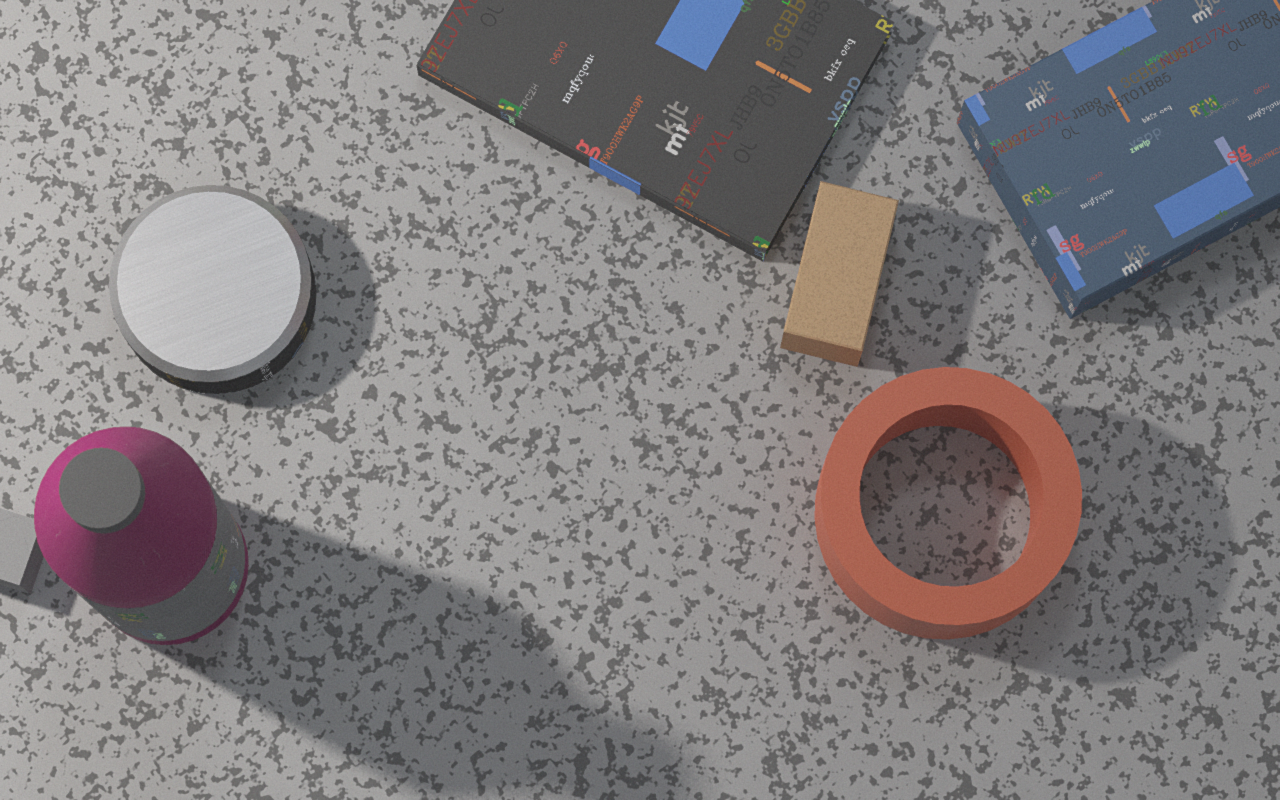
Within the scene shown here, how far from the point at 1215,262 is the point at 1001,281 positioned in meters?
0.093

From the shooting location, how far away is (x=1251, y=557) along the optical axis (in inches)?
57.73

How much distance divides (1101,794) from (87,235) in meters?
0.494

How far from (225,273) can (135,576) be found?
0.607 ft

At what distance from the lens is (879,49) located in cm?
150.7

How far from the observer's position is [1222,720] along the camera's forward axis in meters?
1.453

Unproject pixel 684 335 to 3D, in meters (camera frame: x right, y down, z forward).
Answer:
(0.019, -0.028, 1.484)

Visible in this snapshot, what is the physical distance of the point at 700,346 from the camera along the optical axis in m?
1.483

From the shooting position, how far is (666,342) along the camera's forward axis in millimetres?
1483

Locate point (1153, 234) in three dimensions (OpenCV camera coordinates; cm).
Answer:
(21.6, -7.0, 145.5)

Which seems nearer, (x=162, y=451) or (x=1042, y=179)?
(x=162, y=451)

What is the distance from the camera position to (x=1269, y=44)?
1471 mm

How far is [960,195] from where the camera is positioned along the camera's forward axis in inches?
58.90

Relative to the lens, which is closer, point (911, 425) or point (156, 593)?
point (156, 593)

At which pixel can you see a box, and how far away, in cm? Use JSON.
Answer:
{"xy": [839, 274], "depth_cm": 145.4}

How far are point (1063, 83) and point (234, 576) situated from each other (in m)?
0.406

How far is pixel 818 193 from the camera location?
4.793ft
